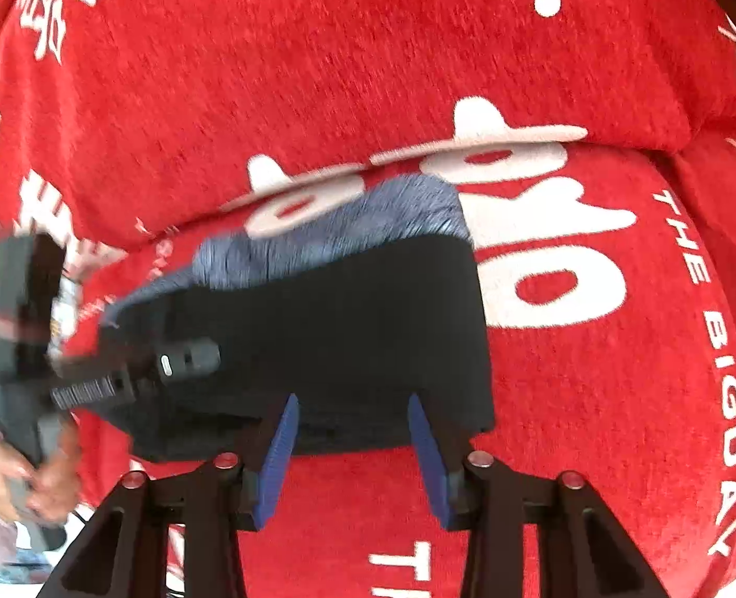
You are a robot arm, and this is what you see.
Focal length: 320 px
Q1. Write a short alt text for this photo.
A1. A gripper reaches over a folded piece of dark fabric lying on a red printed cover, with another gripper at the left.

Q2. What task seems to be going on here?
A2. Folding or handling a garment

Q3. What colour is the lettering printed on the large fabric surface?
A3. White

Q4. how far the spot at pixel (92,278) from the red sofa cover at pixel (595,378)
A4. Straight line: 833 millimetres.

